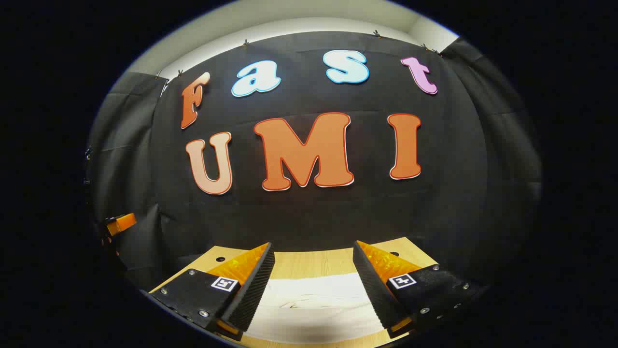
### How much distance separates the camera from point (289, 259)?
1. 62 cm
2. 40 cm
1

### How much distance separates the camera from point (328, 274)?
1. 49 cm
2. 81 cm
1

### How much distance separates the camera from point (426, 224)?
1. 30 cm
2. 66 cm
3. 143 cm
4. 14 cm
2

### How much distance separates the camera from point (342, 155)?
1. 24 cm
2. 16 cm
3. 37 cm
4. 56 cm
4

